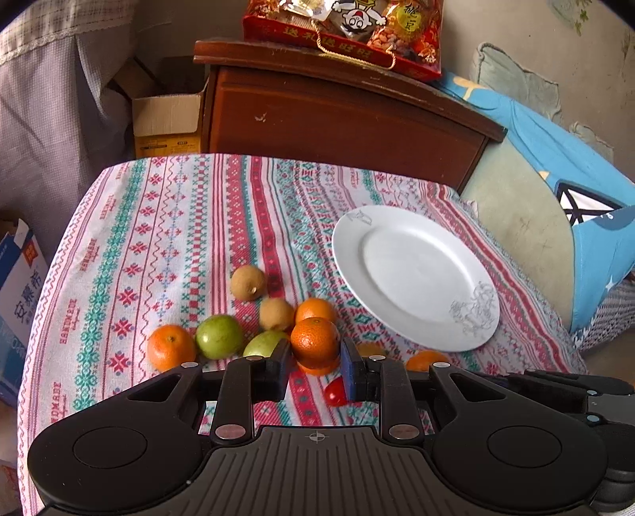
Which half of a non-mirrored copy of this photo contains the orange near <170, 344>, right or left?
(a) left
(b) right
a
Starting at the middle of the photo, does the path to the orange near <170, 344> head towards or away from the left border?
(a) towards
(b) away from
a
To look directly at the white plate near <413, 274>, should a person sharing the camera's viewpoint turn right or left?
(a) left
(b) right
b
